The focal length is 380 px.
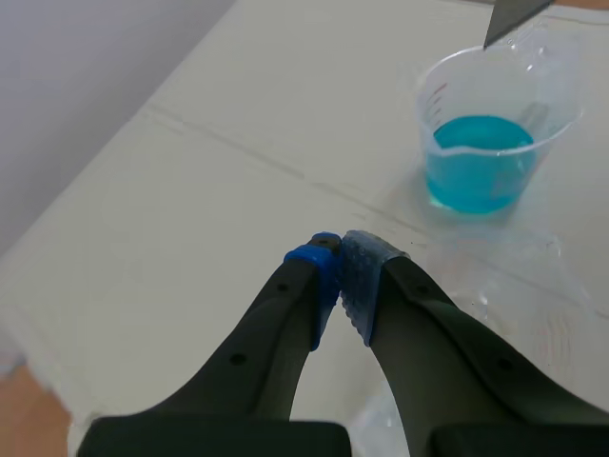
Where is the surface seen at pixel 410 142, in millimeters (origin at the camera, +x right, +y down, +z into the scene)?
(92, -84, 334)

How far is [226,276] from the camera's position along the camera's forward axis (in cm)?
32.5

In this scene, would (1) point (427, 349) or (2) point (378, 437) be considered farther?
(2) point (378, 437)

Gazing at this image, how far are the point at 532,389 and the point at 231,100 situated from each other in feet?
1.374

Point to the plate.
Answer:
(515,14)

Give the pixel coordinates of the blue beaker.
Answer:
(486, 142)

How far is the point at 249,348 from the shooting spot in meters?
0.073

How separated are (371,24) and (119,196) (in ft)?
1.107

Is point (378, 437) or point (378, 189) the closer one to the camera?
point (378, 437)

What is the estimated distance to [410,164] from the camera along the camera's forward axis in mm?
324

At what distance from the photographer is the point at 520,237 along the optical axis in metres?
0.273

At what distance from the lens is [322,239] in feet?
0.420

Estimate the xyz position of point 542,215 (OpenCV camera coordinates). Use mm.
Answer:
(175, -15, 275)

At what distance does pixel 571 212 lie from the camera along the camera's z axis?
27.1cm

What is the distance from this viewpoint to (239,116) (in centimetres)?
40.6

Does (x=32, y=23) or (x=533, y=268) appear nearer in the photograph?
(x=533, y=268)

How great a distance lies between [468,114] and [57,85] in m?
0.511

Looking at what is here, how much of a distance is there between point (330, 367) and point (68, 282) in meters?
0.277

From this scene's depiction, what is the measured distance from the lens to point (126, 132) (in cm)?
44.3
